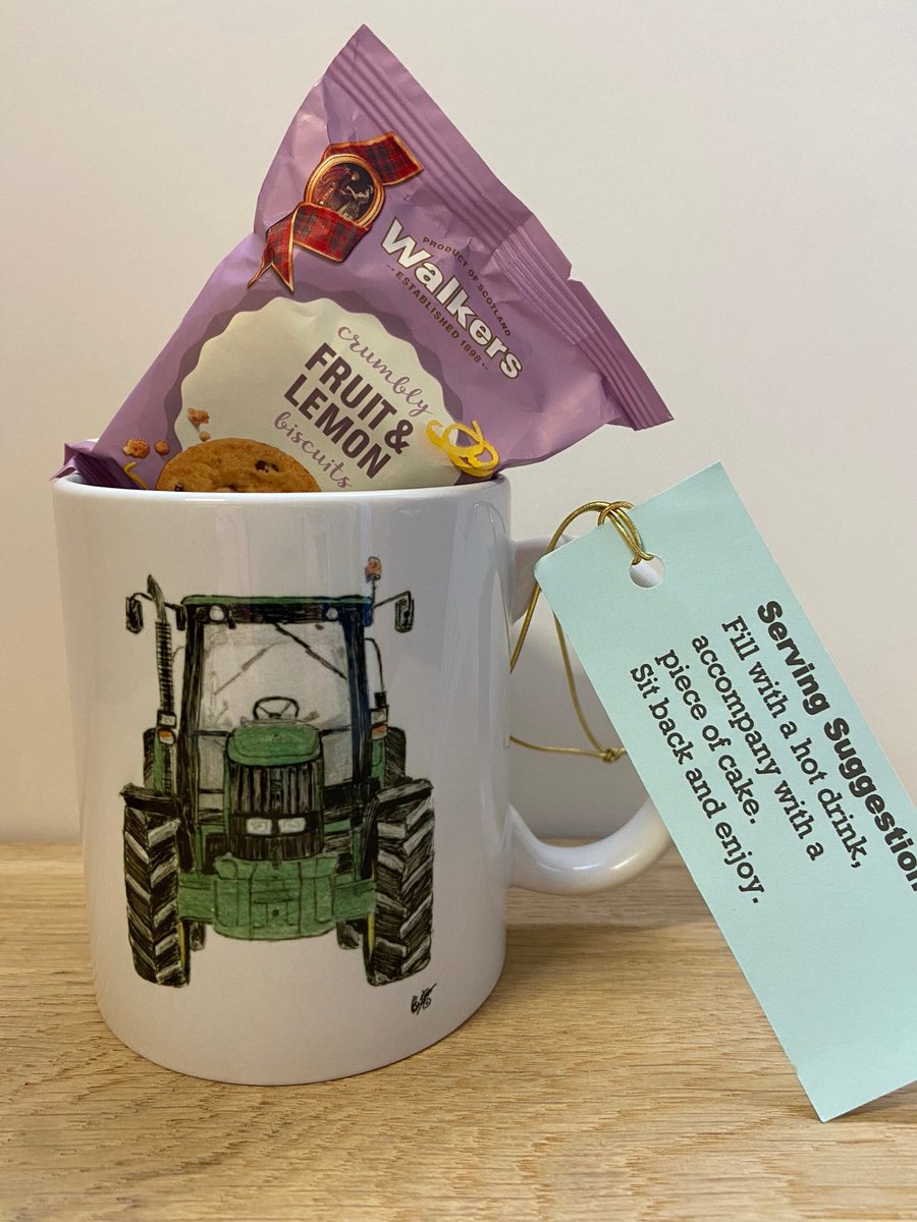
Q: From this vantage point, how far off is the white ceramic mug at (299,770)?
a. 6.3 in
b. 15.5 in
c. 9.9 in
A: c
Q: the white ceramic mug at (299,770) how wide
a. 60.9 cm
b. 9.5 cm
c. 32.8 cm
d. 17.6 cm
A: b
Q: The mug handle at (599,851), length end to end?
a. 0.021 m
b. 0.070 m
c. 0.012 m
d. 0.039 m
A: b
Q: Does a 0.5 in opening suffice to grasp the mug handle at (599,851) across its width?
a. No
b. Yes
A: a
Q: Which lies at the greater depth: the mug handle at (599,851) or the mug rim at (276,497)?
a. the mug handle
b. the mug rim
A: a
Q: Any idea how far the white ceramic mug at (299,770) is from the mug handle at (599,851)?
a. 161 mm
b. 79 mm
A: b
